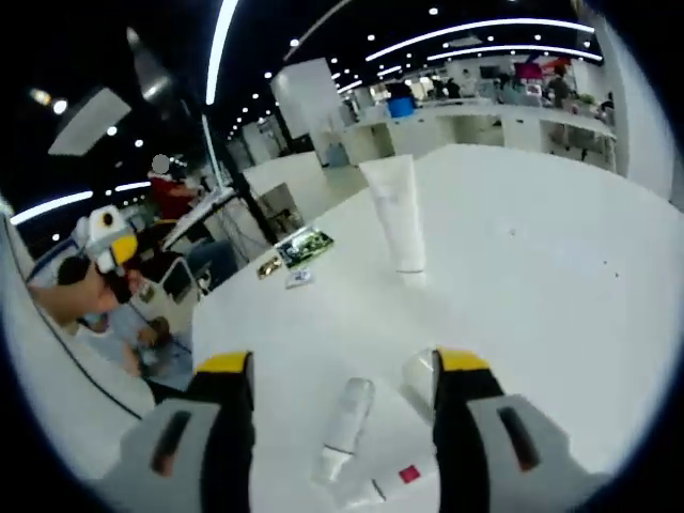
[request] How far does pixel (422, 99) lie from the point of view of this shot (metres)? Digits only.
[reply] 4.016
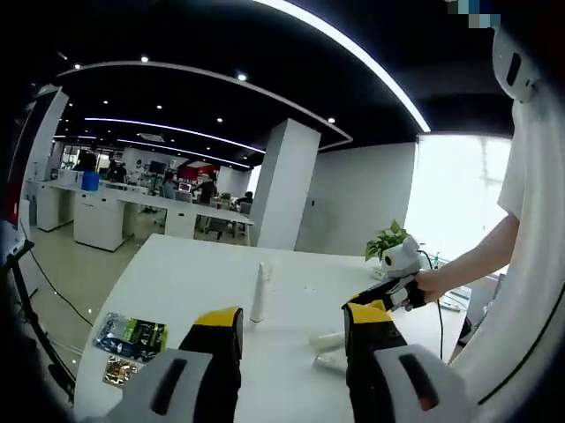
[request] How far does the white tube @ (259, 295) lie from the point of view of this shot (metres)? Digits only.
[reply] 0.376
